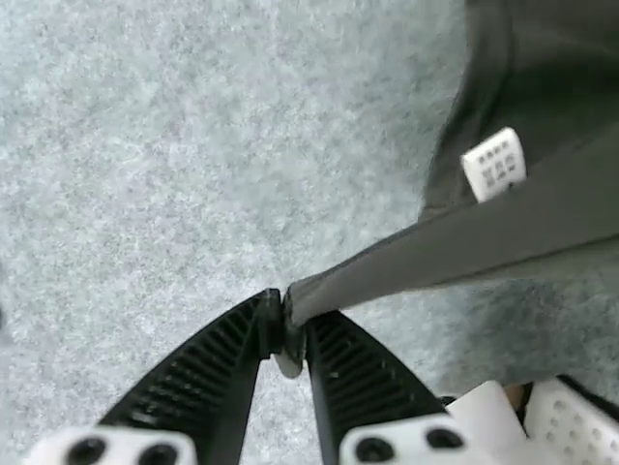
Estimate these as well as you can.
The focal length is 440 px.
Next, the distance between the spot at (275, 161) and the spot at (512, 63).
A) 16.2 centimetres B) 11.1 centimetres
B) 11.1 centimetres
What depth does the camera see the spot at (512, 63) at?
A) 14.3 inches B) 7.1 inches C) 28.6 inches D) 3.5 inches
B) 7.1 inches
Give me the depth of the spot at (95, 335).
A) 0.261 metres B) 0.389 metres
A) 0.261 metres
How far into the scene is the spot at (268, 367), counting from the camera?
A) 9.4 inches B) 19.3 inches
A) 9.4 inches
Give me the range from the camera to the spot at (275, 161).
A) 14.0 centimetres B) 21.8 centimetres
B) 21.8 centimetres
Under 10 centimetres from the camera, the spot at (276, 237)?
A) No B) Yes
A) No
